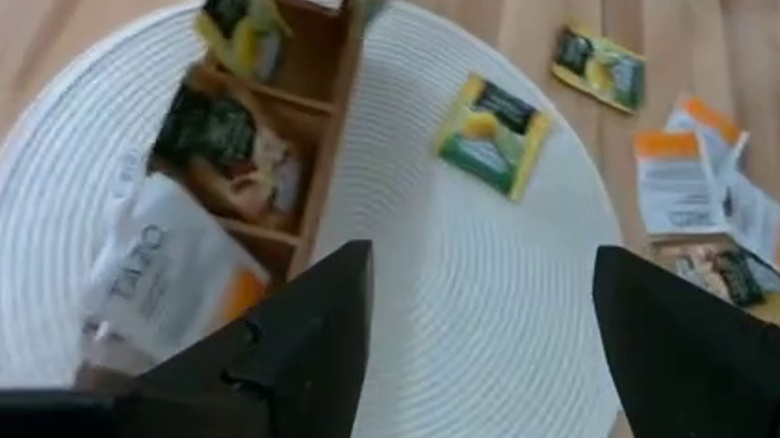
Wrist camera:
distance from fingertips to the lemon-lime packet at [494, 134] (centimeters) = 30.6
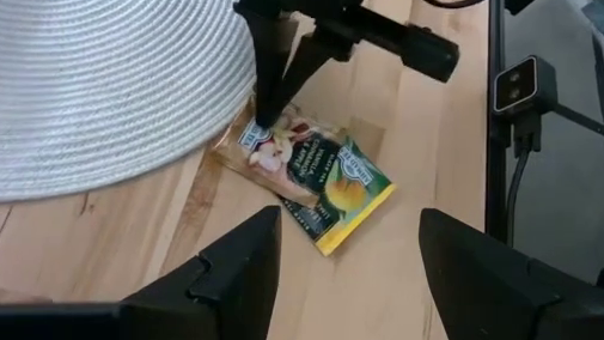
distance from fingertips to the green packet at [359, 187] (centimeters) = 17.0
